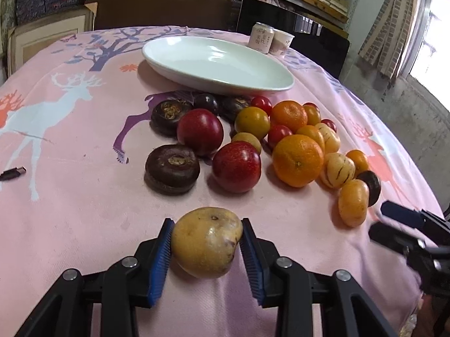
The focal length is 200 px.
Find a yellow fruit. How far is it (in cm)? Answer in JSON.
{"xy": [207, 242], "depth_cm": 9.2}
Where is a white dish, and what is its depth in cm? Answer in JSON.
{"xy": [219, 66], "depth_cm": 33.2}
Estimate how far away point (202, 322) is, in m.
0.094
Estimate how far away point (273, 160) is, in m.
0.173
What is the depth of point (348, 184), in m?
0.154
